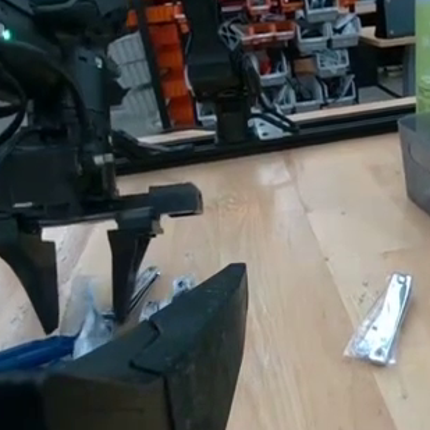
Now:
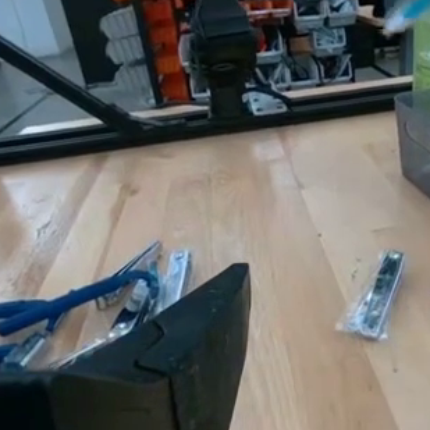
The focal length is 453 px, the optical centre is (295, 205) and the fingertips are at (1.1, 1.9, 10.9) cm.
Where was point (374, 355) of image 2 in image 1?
[383, 380]
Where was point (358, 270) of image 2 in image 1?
[365, 295]
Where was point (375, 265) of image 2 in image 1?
[382, 289]
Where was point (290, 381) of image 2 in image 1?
[299, 409]
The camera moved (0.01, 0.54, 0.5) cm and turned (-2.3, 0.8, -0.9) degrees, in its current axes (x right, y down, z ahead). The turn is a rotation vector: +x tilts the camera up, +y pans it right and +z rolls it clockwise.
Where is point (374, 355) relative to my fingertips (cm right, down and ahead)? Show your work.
Match in image 1: (383, 380)
Lens distortion: small
Corrected for the turn = (383, 380) rotated by (2.3, -0.8, 0.9) degrees = (373, 360)
Shift in y = 360 − 355 = 5 px, too small to triangulate
Estimated depth ≈ 27.6 cm
Right of the camera = (x − centre x) × depth / focal length = (374 − 295) × 27.6 / 453 = 4.8 cm
Down from the camera = (y − centre y) × depth / focal length = (355 − 205) × 27.6 / 453 = 9.1 cm
From the fingertips = (right, down, depth) − fingertips = (4.8, 9.1, 27.6) − (1.1, 1.9, 10.9) = (3.7, 7.2, 16.7) cm
Between the fingers? no
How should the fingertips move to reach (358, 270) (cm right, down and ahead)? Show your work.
Match in image 1: (365, 295)
Lens distortion: small
Corrected for the turn = (365, 295) rotated by (2.3, -0.8, 0.9) degrees = (357, 277)
Shift in y = 277 − 270 = 7 px, too small to triangulate
Estimated depth ≈ 35.1 cm
Right of the camera = (x − centre x) × depth / focal length = (358 − 295) × 35.1 / 453 = 4.9 cm
Down from the camera = (y − centre y) × depth / focal length = (270 − 205) × 35.1 / 453 = 5.0 cm
From the fingertips = (right, down, depth) − fingertips = (4.9, 5.0, 35.1) − (1.1, 1.9, 10.9) = (3.8, 3.1, 24.2) cm
Between the fingers? no
